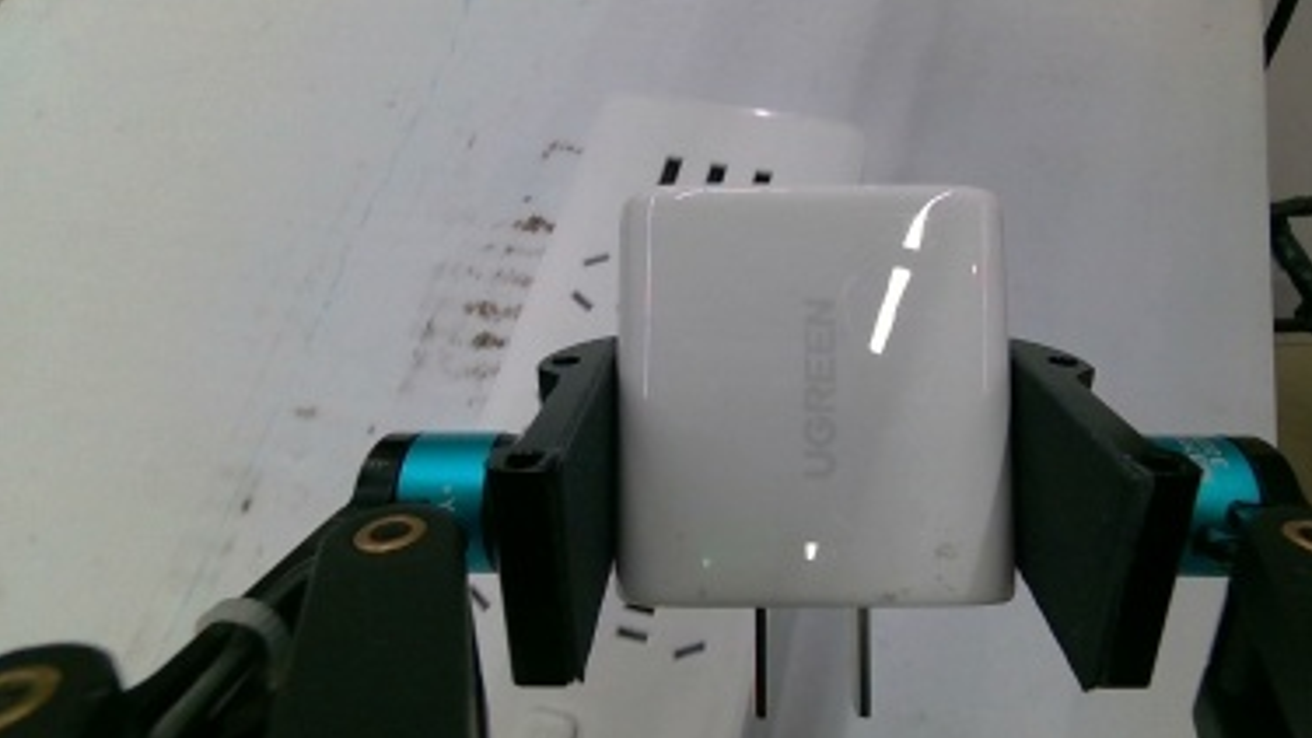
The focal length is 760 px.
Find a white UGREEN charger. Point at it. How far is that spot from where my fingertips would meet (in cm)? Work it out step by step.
Where the fingertips would meet: pixel (803, 438), depth ≈ 11.4 cm
White UGREEN charger: pixel (816, 379), depth ≈ 7.8 cm
Ahead = object depth - fingertip depth = 7.8 - 11.4 = -3.6 cm
Right of the fingertips ≈ -0.2 cm
Down from the fingertips ≈ -0.8 cm
Straight-line distance = √(ahead² + right² + down²) = √((-3.6)² + (-0.2)² + (-0.8)²) = 3.7 cm
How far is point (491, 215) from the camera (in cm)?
26.3
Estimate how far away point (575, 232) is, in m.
0.224
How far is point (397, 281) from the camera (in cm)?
25.5
